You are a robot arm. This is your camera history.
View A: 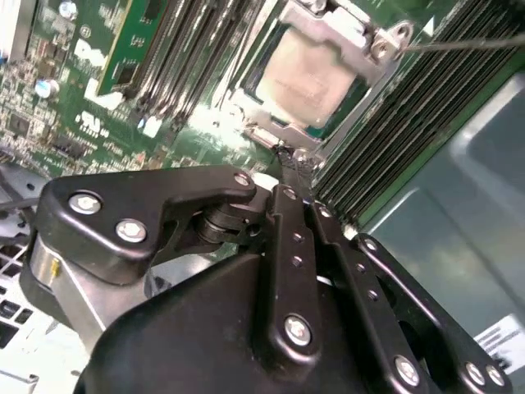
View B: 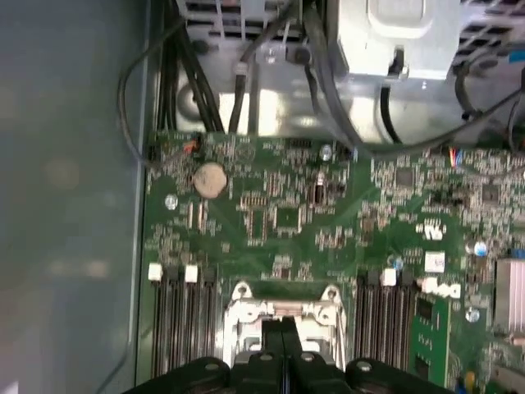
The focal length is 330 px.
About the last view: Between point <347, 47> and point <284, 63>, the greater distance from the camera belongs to point <284, 63>.
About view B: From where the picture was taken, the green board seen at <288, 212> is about 20.4 cm away.
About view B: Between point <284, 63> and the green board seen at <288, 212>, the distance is 10.1 cm.
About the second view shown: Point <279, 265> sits 20.3 cm from the camera.
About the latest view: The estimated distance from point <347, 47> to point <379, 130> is 10.7 cm.
